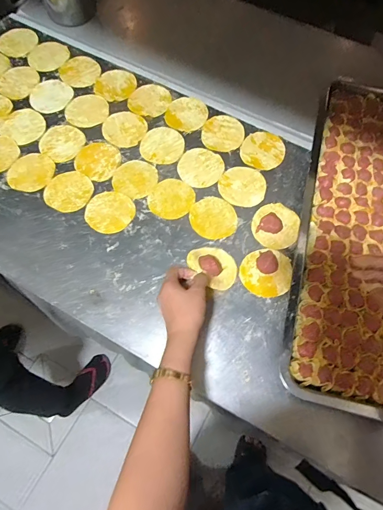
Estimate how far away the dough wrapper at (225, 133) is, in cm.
66.7
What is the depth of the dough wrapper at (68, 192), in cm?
61.2
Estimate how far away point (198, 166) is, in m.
0.635
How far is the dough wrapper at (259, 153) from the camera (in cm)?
65.4
